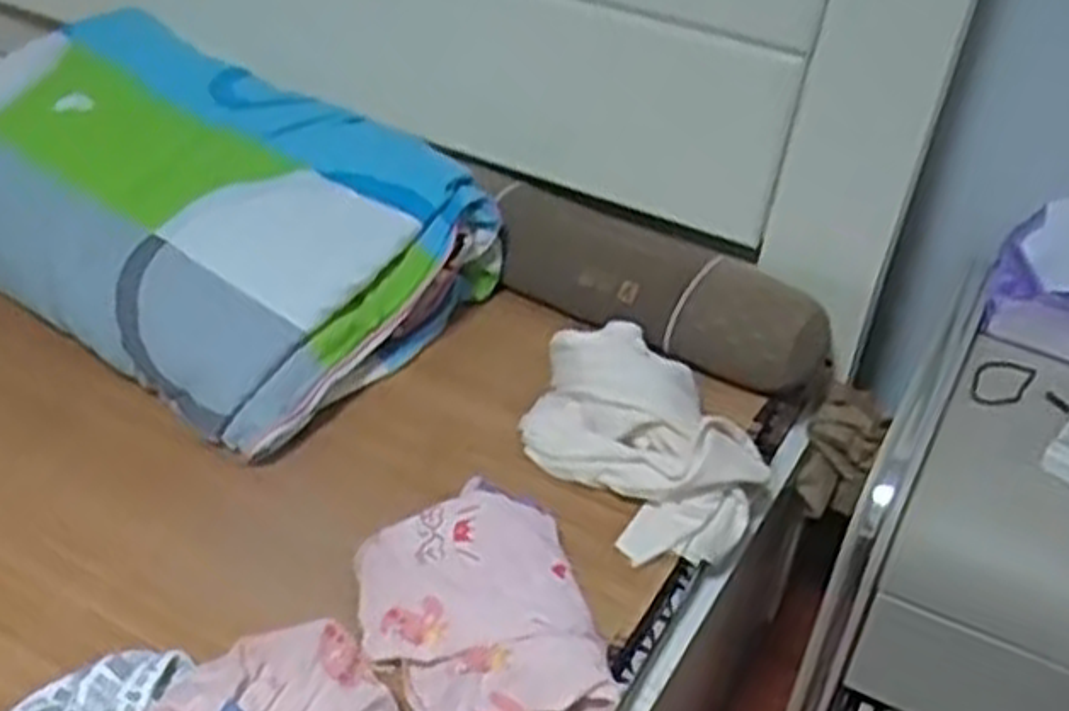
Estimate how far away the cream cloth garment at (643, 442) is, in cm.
104.6
